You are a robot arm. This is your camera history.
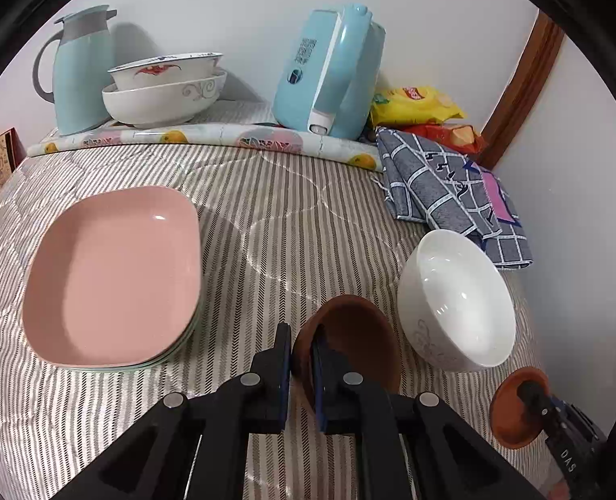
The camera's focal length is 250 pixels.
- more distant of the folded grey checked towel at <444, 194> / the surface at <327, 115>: The surface at <327, 115>.
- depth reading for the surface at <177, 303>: 147 mm.
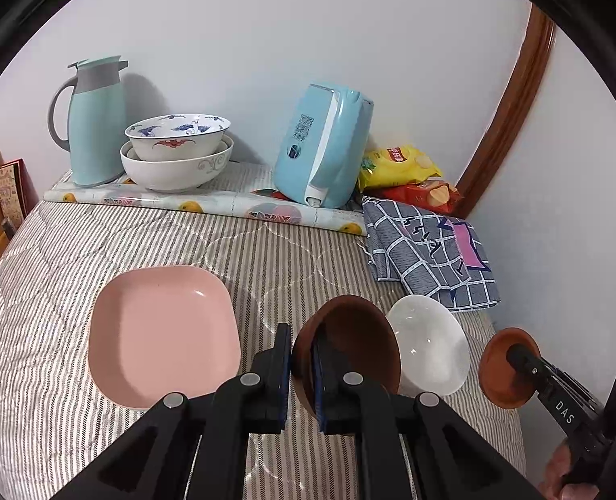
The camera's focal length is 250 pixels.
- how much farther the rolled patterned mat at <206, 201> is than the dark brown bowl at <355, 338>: 201 mm.
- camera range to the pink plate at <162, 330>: 204 mm.
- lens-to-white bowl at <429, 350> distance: 264 mm.
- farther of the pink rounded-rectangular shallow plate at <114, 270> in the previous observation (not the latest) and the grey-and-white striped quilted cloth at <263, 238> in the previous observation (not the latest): The grey-and-white striped quilted cloth.
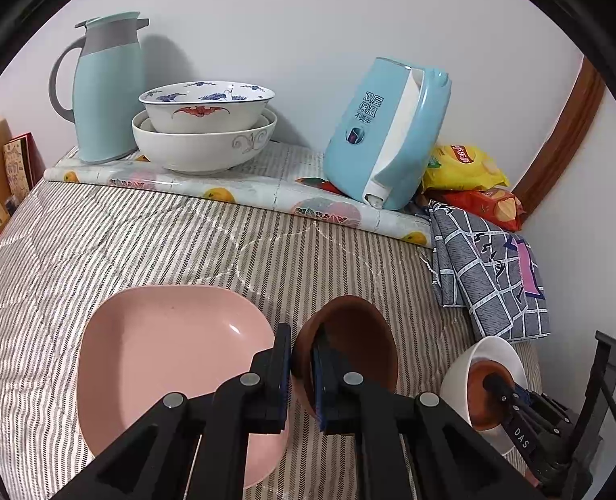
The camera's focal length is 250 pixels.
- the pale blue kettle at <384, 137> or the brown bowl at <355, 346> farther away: The pale blue kettle.
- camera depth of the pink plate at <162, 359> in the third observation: 146 mm.
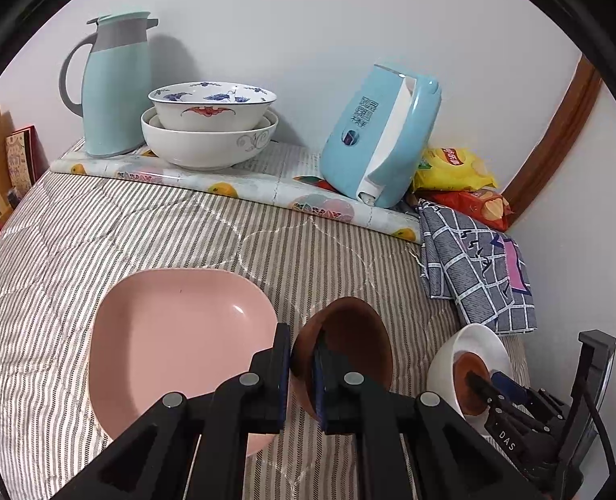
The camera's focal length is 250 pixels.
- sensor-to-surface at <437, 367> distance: 187 mm.
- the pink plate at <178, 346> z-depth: 164 mm.
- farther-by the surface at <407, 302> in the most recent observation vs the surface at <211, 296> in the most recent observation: 87 mm.
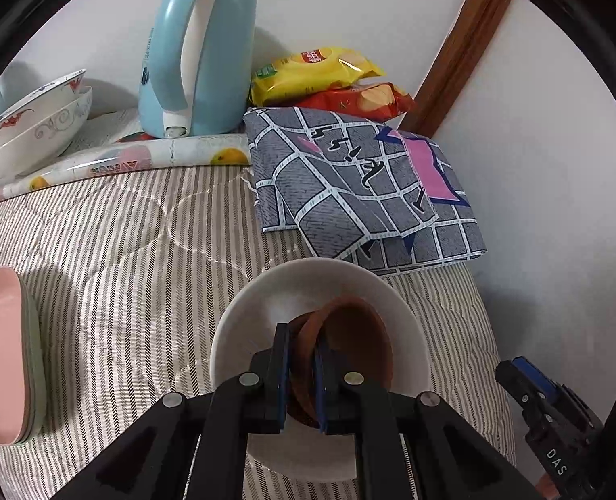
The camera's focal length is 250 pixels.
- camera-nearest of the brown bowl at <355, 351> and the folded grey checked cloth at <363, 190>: The brown bowl.
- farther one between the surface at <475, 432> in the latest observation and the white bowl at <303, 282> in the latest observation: The white bowl at <303, 282> in the latest observation.
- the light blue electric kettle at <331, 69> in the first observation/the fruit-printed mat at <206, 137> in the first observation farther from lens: The fruit-printed mat.
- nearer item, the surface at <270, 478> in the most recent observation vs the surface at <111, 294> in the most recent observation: The surface at <270, 478> in the most recent observation.
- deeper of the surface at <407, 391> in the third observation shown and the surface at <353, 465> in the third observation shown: The surface at <407, 391> in the third observation shown.
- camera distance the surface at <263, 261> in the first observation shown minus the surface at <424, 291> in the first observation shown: 56 mm.
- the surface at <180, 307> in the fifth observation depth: 158 mm.
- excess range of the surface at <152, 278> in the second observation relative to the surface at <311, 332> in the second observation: 115 mm.
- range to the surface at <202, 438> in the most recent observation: 46 mm.
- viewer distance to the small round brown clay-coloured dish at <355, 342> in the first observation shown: 132 mm.
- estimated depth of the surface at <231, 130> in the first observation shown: 269 mm.
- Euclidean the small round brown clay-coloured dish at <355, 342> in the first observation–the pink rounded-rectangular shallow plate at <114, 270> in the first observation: 180 mm.
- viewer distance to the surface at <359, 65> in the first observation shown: 252 mm.
